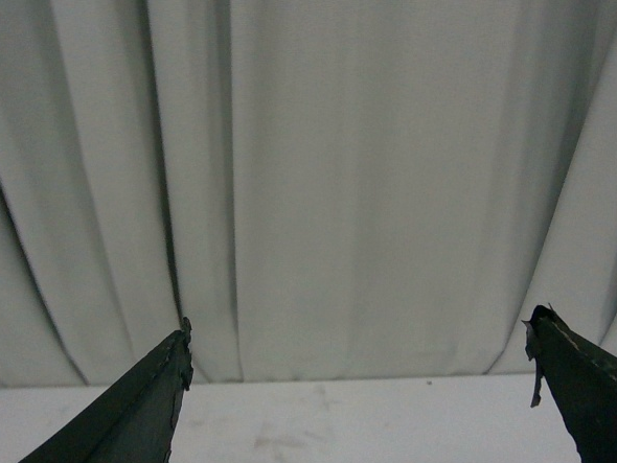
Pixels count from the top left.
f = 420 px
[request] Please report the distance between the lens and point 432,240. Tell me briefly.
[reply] Roughly 44.9cm.
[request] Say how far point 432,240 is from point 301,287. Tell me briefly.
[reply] Roughly 15.4cm in a straight line.
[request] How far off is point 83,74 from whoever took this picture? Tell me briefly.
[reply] Roughly 35.7cm.
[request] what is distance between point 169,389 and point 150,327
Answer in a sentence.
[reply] It's about 44.2cm.
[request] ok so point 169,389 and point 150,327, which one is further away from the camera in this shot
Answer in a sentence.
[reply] Point 150,327 is further away.
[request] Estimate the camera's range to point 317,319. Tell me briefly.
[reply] 50.1cm.
